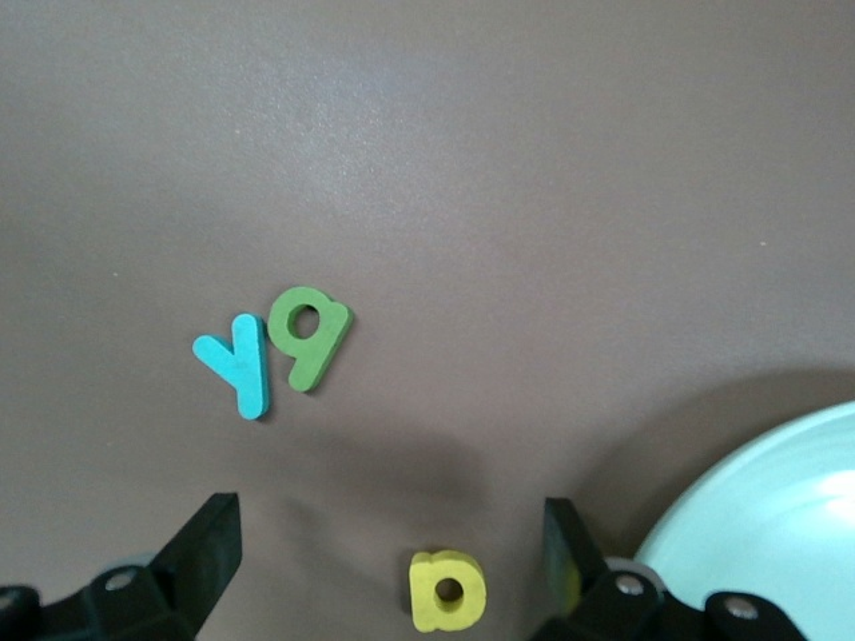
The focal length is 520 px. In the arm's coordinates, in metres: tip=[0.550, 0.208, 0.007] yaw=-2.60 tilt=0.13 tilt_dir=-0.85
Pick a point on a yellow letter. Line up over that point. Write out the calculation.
Yellow letter: pixel (448, 590)
Where the gripper would land: (400, 496)
Error right in the picture ~ 0.016 m
Error up in the picture ~ -0.033 m
Picture right, in the arm's axes = (cos(yaw), sin(yaw)) = (cos(-2.60), sin(-2.60)) = (-0.857, -0.516)
Picture up, in the arm's axes = (-sin(yaw), cos(yaw)) = (0.516, -0.857)
Move = error right * picture right + error up * picture up = 0.016 * (-0.857, -0.516) + (-0.033) * (0.516, -0.857) = (-0.031, 0.020) m
Goal = tip + move = (0.550, 0.208) + (-0.031, 0.020) = (0.519, 0.228) m
Length of the move = sqrt((-0.031)**2 + 0.020**2) = 0.037 m
Already lined up (within 0.02 m)? 0.037 >= 0.02, so no
